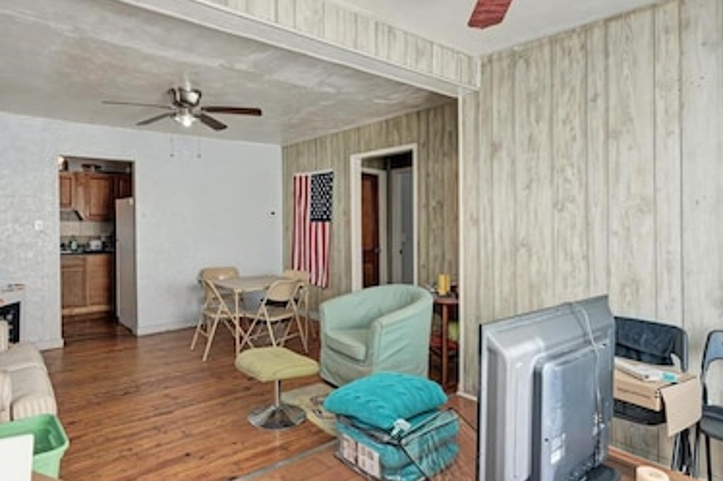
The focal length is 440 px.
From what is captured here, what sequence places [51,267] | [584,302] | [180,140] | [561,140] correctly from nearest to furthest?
[584,302], [561,140], [51,267], [180,140]

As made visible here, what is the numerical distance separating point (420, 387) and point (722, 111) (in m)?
1.97

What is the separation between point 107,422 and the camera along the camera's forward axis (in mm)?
2646

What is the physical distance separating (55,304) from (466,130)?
422cm

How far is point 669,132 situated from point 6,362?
384 cm

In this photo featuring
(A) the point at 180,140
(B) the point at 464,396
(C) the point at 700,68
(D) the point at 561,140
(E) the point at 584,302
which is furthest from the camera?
(A) the point at 180,140

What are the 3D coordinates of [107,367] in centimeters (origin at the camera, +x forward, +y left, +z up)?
(363, 229, -113)

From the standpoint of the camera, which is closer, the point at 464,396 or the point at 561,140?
the point at 561,140

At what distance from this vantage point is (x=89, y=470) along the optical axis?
2.12 meters

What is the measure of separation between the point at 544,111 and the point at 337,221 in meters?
2.85

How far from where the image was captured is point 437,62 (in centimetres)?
288

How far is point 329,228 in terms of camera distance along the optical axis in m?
5.38

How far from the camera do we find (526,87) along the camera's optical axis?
9.71 feet

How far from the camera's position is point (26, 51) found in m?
2.41

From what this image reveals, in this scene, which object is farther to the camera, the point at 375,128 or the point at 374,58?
the point at 375,128

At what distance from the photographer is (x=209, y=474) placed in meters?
2.19

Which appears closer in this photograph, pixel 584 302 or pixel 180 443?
pixel 584 302

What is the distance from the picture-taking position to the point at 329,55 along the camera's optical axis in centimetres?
238

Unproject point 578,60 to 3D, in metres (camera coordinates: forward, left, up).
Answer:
(2.74, -1.21, 1.05)

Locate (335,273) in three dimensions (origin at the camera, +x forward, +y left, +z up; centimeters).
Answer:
(533, 39, -38)

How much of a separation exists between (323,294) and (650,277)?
3539 millimetres

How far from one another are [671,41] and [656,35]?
0.08 metres

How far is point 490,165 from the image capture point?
3.15 metres
